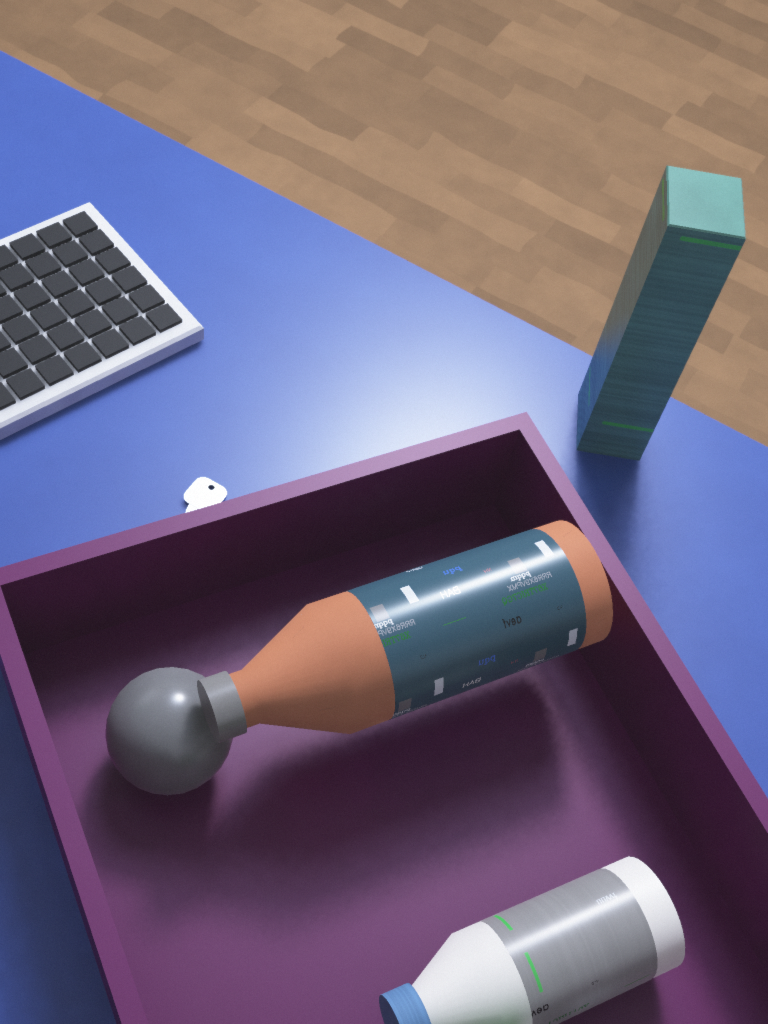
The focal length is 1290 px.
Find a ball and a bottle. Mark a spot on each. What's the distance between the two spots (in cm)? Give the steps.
Ball: at (163, 733), depth ≈ 59.3 cm
Bottle: at (420, 637), depth ≈ 58.9 cm
Difference in the image plane ≈ 12.6 cm
Depth difference = 59.3 - 58.9 = 0.4 cm
Total distance = √(difference in the image plane² + depth difference²) = √(12.6² + 0.4²) = 12.6 cm
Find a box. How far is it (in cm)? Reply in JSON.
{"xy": [660, 309], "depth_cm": 68.6}
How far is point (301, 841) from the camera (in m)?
0.63
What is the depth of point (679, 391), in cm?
187.2
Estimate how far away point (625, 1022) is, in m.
0.60
